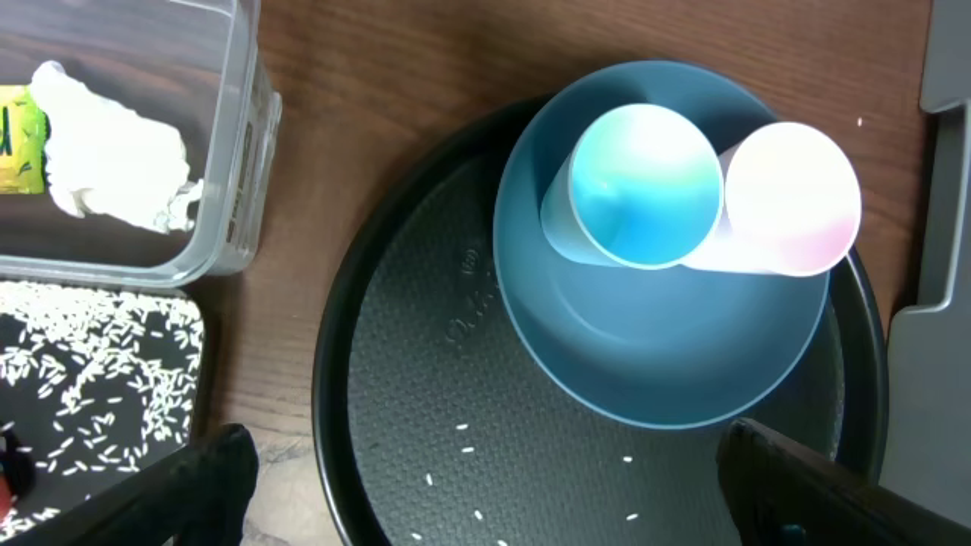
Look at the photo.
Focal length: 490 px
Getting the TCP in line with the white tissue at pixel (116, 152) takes 18.1 cm to the left and 2.1 cm up.
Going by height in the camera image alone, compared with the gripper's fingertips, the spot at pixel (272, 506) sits lower.
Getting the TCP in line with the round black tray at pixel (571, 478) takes 5.0 cm to the right and 16.8 cm down.
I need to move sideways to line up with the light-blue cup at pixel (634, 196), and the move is 8.0 cm to the right.
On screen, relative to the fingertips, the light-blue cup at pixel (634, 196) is higher.
